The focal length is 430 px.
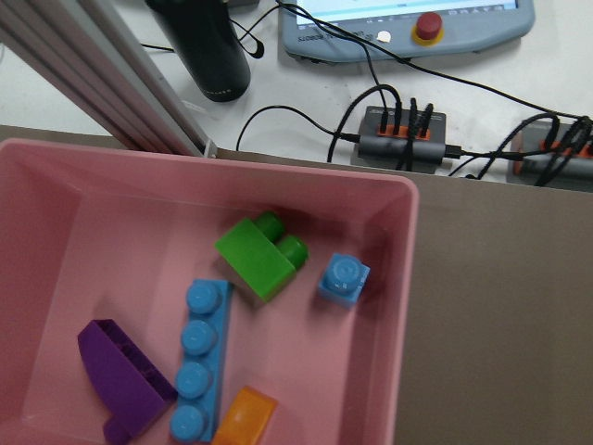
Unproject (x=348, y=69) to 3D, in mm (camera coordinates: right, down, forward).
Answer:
(66, -193, 549)

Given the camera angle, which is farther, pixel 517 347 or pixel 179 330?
pixel 179 330

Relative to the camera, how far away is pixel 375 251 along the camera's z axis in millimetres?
377

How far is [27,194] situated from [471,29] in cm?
49.8

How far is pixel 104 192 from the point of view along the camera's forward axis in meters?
0.422

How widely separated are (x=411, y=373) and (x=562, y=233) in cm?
17.5

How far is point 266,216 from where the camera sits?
1.246ft

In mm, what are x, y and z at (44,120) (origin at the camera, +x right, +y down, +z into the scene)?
(-349, -138, 591)

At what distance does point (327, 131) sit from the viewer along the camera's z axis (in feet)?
1.648

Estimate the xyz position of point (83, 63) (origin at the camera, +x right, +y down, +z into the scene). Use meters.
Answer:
(-0.125, -0.093, 0.251)

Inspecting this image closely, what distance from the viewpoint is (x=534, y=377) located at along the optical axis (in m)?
0.339

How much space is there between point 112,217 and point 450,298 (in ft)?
1.056

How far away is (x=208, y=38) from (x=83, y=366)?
0.339 metres

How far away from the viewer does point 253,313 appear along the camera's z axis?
0.378 m

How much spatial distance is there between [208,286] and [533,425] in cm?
27.8

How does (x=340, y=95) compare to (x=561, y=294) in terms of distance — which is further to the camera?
(x=340, y=95)

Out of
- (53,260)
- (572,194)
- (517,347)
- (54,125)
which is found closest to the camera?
(517,347)

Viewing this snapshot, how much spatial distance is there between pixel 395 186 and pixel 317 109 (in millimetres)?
274

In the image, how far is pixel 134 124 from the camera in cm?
32.7

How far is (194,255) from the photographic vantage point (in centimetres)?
39.8

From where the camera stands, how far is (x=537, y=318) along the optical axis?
350 millimetres

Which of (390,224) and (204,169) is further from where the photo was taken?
(390,224)

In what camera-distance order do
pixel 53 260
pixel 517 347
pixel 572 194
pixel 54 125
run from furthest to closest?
pixel 54 125 > pixel 53 260 > pixel 572 194 > pixel 517 347
